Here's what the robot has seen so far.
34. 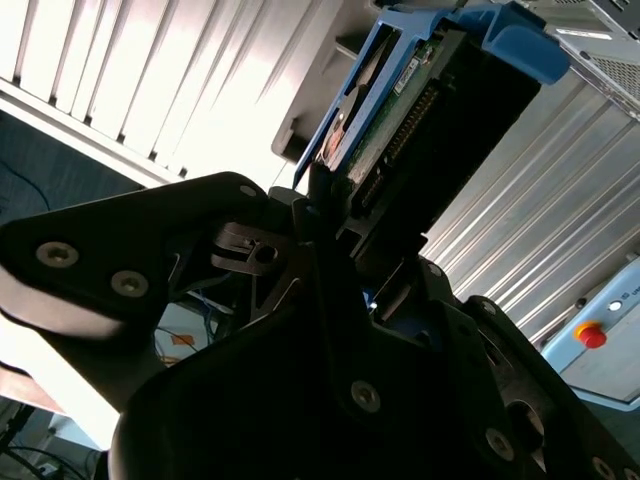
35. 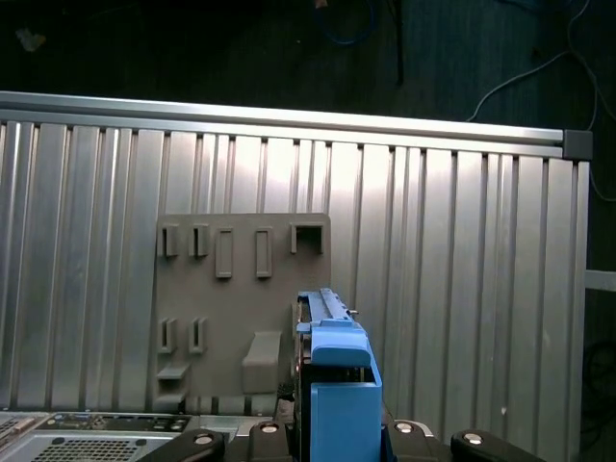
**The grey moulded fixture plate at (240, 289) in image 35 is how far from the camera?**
The camera is separated from the grey moulded fixture plate at (240, 289) in image 35 by 452 millimetres.

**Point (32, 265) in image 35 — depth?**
The camera is separated from point (32, 265) in image 35 by 451 millimetres.

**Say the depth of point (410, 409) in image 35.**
From the lens, point (410, 409) in image 35 is about 464 millimetres away.

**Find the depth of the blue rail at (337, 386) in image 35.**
The distance from the camera to the blue rail at (337, 386) in image 35 is 108 millimetres.

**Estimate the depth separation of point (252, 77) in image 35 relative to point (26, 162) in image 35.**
Measured from the camera, point (252, 77) in image 35 sits behind point (26, 162) in image 35 by 803 millimetres.

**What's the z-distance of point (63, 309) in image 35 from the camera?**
The photo places point (63, 309) in image 35 at a depth of 451 millimetres.

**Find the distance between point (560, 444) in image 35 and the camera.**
The camera is separated from point (560, 444) in image 35 by 470 millimetres.

